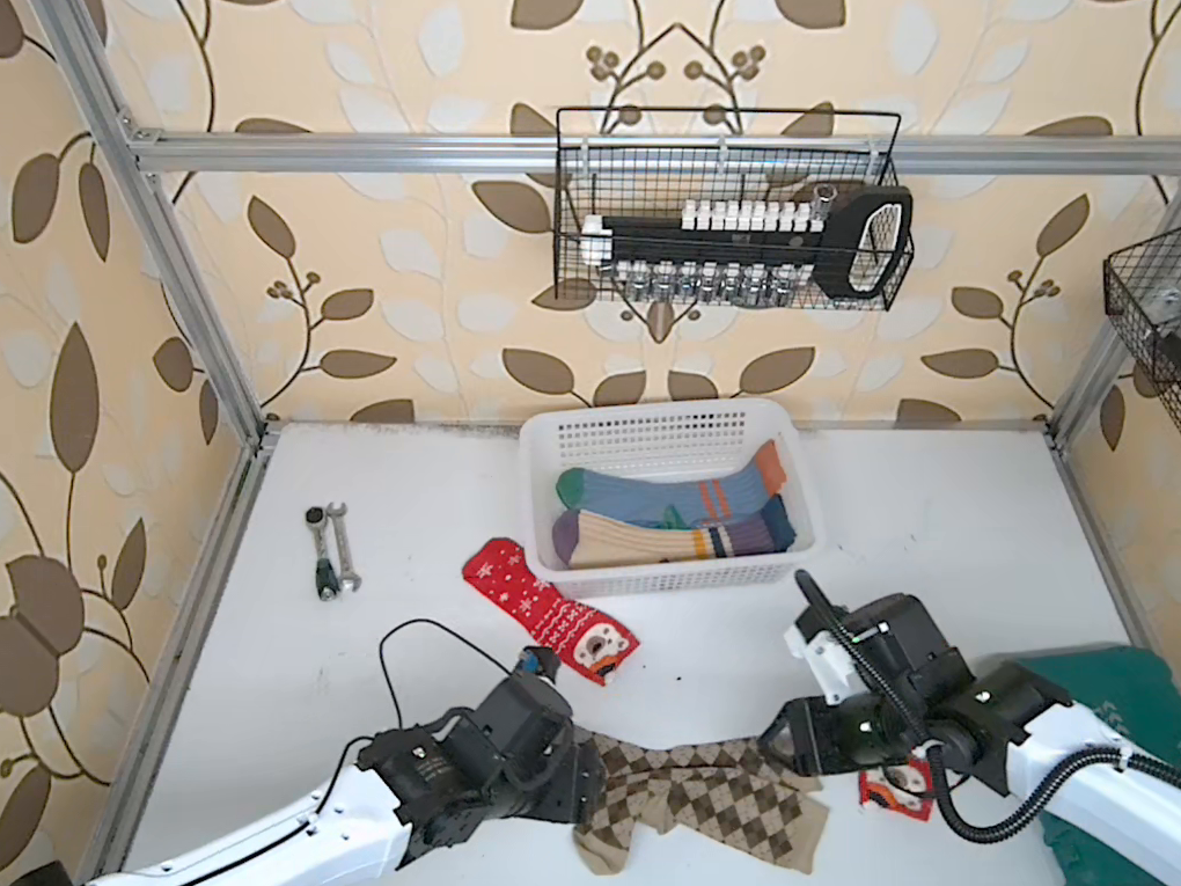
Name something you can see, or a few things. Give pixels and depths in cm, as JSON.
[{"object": "blue striped sock", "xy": [762, 475], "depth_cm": 110.0}, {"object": "green handled ratchet wrench", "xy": [329, 584], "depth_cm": 104.5}, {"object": "black socket set holder", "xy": [859, 238], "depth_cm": 85.1}, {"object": "white plastic basket", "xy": [616, 498], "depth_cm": 112.5}, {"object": "silver wrench", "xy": [336, 513], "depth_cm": 113.0}]
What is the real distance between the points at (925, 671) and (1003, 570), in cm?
51.1
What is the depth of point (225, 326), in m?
1.138
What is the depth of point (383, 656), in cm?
71.4
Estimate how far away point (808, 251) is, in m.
0.864
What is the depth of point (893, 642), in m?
0.647
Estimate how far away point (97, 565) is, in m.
0.917
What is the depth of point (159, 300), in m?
1.062
